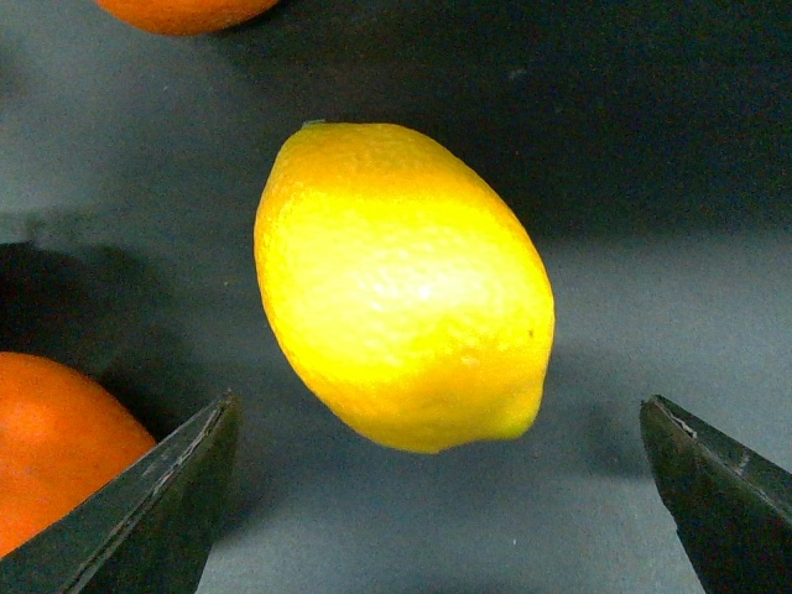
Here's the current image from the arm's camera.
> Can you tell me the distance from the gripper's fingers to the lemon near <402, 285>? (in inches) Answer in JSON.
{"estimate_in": 1.1}
